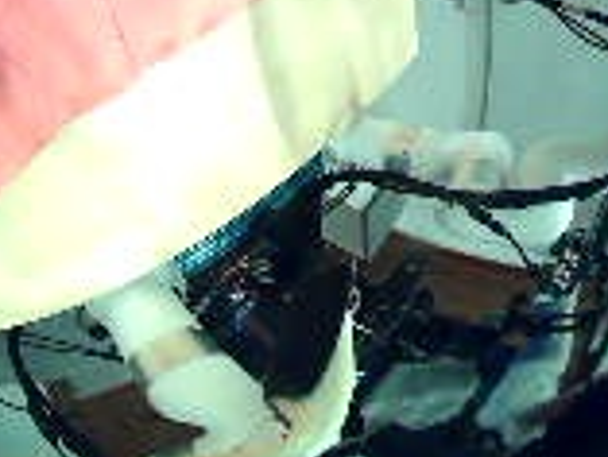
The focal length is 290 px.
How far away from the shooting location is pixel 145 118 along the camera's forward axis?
0.240m

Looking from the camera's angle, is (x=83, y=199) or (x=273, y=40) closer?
(x=83, y=199)

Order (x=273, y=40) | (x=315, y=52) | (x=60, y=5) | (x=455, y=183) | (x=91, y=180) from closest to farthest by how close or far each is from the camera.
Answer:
(x=60, y=5), (x=91, y=180), (x=273, y=40), (x=315, y=52), (x=455, y=183)

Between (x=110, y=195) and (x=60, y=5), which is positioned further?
(x=110, y=195)

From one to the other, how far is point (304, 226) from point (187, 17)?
0.512 meters

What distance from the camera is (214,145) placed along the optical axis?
0.320 meters

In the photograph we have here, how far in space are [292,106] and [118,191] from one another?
245mm

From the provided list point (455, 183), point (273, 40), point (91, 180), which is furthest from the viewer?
point (455, 183)

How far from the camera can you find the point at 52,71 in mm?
128

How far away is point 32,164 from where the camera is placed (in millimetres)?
192

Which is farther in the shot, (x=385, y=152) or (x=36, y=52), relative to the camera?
(x=385, y=152)

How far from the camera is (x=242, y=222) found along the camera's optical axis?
50.1cm

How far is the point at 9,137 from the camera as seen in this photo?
13.6 cm

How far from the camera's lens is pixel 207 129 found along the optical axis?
0.301 meters

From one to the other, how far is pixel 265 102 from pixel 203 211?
15.1cm

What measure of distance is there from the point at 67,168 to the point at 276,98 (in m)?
0.255

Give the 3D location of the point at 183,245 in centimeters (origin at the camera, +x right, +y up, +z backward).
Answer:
(-13.6, -3.0, -37.2)

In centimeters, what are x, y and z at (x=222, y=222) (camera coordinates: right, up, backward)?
(-9.9, 0.4, -39.9)

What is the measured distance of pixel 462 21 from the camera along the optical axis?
92.3 centimetres

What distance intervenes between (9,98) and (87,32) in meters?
0.070

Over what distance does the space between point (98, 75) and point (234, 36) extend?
167mm

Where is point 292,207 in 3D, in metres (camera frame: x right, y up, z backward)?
(-0.021, 0.039, -0.585)

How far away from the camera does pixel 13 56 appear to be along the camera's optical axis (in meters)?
0.107
